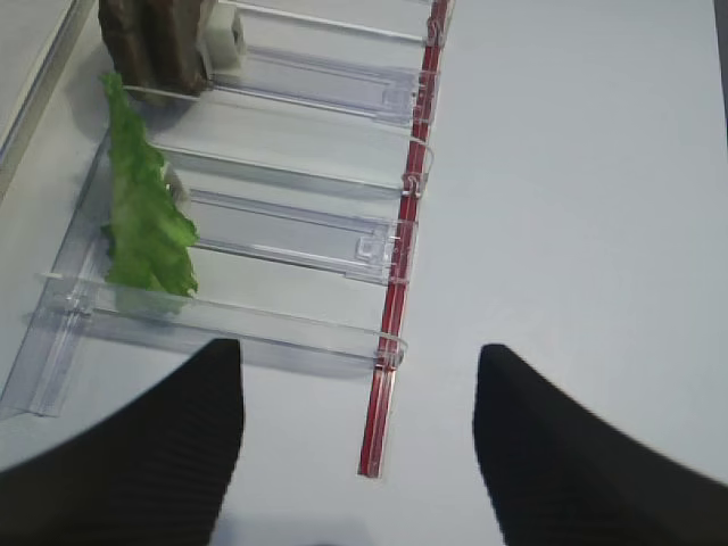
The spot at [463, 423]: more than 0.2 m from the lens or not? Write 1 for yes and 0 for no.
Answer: 1
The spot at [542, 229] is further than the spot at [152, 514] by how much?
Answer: Close to 0.262 m.
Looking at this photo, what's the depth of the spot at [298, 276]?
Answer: About 0.313 m.
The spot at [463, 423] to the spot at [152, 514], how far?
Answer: Roughly 0.236 m.
